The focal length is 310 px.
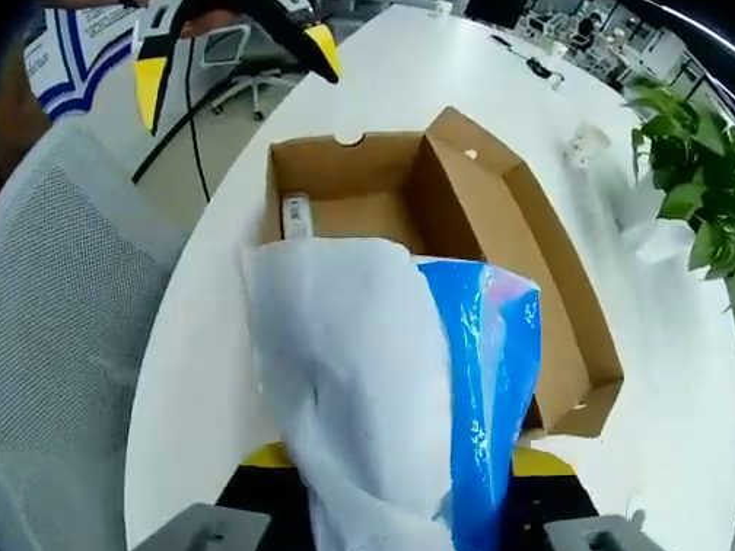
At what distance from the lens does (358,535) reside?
5.3 cm

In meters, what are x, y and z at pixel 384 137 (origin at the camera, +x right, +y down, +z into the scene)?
(0.013, -0.134, 0.277)

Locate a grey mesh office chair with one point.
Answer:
[34, 365]

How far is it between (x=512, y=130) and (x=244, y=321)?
0.530 metres

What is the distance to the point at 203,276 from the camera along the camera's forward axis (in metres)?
0.286

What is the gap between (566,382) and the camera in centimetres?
21.2

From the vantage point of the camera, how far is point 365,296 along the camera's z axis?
0.076 metres

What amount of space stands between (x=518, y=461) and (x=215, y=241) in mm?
329

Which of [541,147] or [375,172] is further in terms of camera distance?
[541,147]

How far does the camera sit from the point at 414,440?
0.201 feet

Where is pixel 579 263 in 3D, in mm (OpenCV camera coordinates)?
(229, -18, 279)

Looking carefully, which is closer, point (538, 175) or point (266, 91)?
point (538, 175)

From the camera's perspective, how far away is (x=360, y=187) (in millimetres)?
332

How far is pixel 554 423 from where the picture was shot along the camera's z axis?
0.172 metres

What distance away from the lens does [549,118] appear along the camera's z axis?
0.542 metres

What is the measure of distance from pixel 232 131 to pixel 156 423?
1.767 meters

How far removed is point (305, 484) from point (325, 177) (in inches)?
11.36

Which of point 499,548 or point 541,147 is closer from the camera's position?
point 499,548
